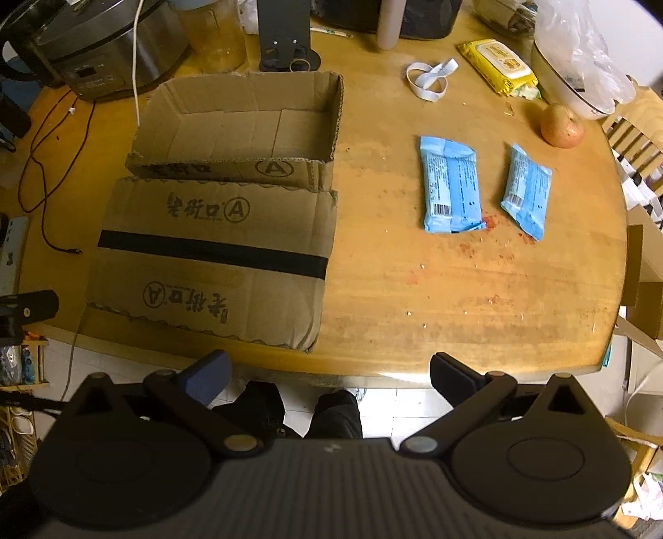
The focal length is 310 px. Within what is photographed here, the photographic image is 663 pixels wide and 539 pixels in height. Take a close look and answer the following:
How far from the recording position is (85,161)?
344 mm

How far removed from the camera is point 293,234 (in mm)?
241

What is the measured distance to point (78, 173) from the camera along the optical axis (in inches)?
13.40

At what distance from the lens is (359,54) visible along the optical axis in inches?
15.12

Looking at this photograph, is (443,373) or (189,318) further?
(189,318)

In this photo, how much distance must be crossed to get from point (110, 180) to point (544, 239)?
60.5 cm

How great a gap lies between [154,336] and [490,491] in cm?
35.1

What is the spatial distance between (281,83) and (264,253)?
220 millimetres

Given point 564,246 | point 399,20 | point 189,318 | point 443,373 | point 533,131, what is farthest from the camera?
point 533,131

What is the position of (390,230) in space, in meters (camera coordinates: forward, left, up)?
(0.334, -0.067, 0.055)

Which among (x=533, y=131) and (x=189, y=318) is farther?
(x=533, y=131)

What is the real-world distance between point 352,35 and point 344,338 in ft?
1.55

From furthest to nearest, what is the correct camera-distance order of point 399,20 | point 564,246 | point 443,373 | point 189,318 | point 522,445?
point 564,246
point 399,20
point 189,318
point 443,373
point 522,445

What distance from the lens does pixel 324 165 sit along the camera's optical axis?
0.26 metres

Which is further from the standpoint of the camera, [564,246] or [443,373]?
[564,246]

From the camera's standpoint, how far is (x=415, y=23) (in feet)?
1.15

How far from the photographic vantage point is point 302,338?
22.9cm

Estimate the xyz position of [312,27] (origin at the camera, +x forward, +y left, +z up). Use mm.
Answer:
(393, 30, 429)

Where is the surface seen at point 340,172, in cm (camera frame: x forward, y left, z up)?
(34.5, -1.2, 12.5)

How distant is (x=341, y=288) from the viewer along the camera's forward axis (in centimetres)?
32.2

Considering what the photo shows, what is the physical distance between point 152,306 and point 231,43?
350 millimetres

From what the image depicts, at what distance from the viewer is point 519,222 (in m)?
0.33

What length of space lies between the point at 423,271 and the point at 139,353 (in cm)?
33.7
